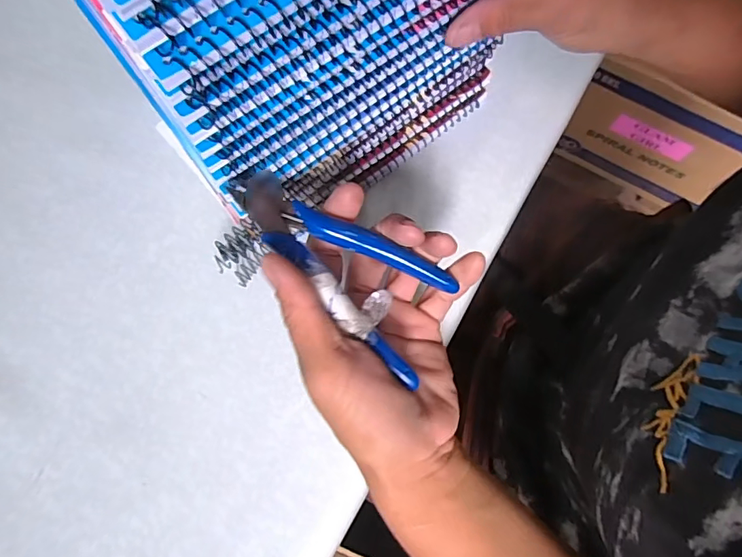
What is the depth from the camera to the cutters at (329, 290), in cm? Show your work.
Opposite edges: (250, 178), (415, 390)
Actual size across the view: about 12.9 cm
Size in pixels = sqrt((415 - 250)^2 + (390 - 178)^2) = 269 px
Focal length: about 480 px
Distance = focal length * actual size / size in pixels = 480 * 12.9 / 269 = 23.0 cm
